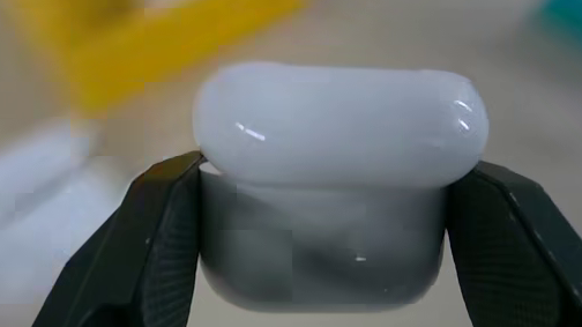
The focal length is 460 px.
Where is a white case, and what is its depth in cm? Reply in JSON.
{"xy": [338, 162], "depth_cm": 7.9}
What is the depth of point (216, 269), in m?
0.09
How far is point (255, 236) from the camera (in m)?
0.08
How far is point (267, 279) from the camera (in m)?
0.09
